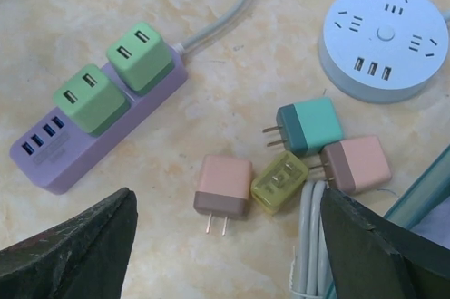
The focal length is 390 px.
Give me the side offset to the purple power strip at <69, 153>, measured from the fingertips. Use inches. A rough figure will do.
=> 5 inches to the left
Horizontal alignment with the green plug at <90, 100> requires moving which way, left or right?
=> left
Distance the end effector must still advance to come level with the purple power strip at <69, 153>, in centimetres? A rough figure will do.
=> 11 centimetres
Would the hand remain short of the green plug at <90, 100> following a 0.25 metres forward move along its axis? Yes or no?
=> no
